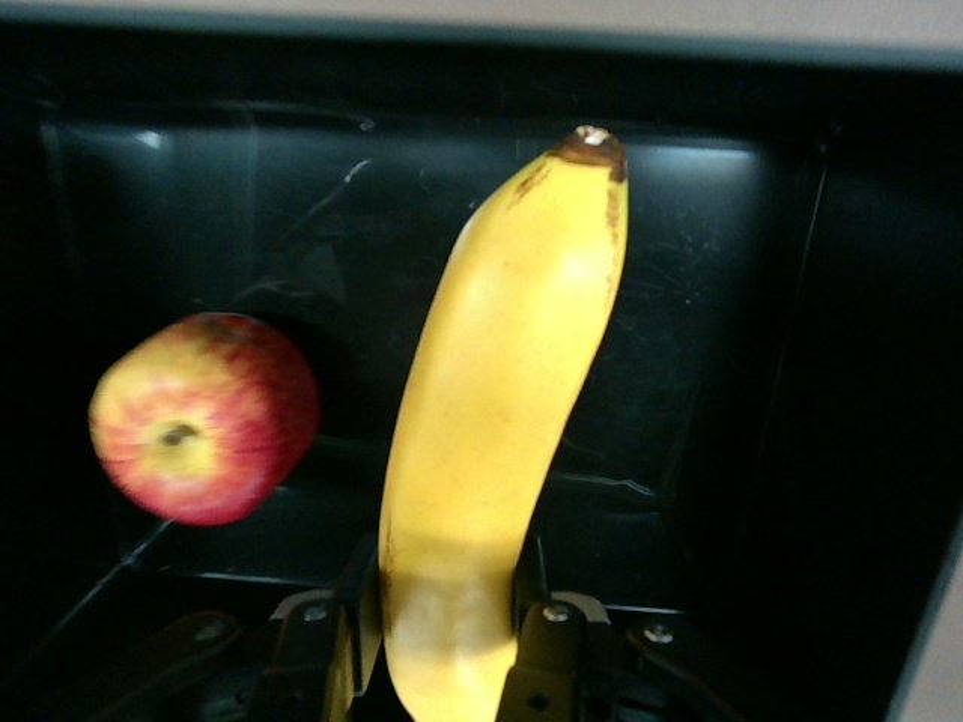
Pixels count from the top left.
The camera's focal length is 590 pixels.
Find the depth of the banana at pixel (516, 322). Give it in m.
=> 0.109
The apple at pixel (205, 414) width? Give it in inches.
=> 3.0
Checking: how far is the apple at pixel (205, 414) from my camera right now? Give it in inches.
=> 7.4
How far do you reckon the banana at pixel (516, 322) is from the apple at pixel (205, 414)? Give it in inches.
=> 5.0
